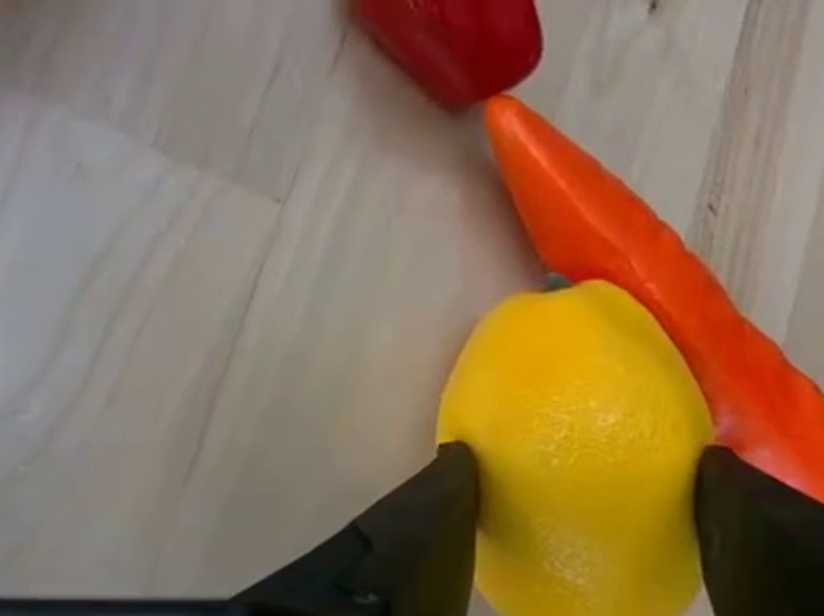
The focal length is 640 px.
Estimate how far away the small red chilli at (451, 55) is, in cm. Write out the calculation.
True span ~ 2.8 cm
Edges: (388, 55), (540, 55)
Span in the image = 540 - 388 = 152 px
Depth = focal length * true span / span in the image = 640 * 2.8 / 152 = 11.8 cm
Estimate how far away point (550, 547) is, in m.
0.100
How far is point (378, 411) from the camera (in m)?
0.126
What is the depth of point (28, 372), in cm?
9.8
